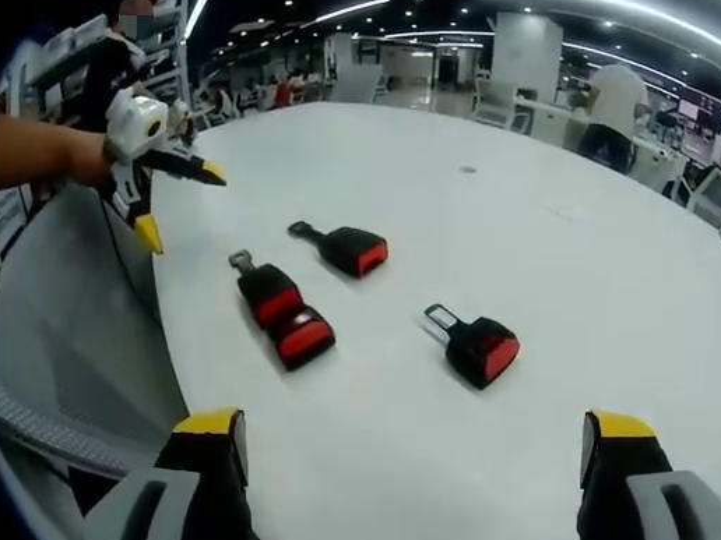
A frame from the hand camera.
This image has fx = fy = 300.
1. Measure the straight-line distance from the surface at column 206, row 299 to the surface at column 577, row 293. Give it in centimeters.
46 cm
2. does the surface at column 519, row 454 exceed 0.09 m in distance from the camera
Yes
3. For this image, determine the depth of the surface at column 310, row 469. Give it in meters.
0.17 m
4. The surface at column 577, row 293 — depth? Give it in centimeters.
30 cm
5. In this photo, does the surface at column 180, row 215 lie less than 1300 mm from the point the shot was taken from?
Yes
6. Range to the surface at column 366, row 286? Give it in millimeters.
329 mm
